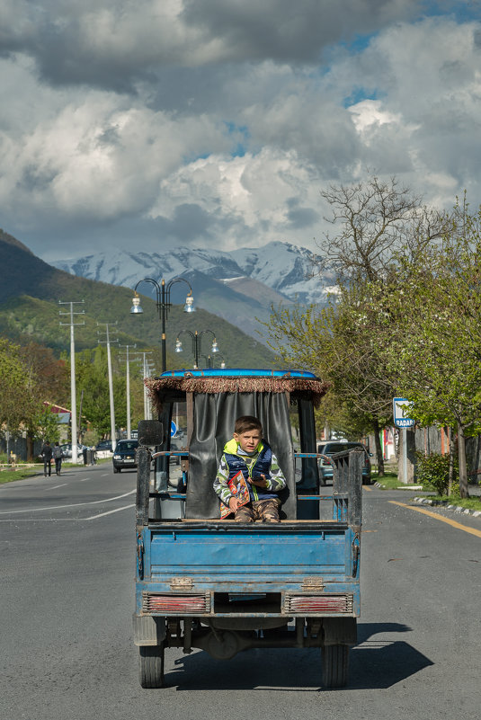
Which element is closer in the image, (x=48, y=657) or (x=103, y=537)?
(x=48, y=657)

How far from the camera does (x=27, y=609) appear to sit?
34.4 ft

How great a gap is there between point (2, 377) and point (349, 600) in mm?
66202

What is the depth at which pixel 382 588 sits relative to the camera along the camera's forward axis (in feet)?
38.4

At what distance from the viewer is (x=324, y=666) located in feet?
22.8

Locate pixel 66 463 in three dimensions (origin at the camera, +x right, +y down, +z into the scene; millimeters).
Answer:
(-12507, 7453, 75625)

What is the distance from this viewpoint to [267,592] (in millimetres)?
6430

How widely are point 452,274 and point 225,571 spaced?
20.8m

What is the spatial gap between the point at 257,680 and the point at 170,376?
99.7 inches

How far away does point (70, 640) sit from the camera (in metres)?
8.84

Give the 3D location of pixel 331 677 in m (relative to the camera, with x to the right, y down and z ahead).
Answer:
(0.60, 2.10, 6.94)

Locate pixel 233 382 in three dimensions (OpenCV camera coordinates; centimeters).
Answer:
(-6, 18, 837)

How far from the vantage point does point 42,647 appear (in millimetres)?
8547

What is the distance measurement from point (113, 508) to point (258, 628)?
19754 millimetres

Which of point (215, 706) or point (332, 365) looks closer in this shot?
point (215, 706)

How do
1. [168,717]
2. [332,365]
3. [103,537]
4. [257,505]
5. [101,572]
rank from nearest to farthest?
[168,717] → [257,505] → [101,572] → [103,537] → [332,365]

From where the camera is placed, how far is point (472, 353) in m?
23.7

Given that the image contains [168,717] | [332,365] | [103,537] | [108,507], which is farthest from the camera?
[332,365]

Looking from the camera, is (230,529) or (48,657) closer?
(230,529)

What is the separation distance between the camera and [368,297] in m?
36.1

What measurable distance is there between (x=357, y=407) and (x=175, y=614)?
3433cm

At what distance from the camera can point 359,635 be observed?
29.5 feet

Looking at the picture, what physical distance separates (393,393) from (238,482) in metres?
32.5
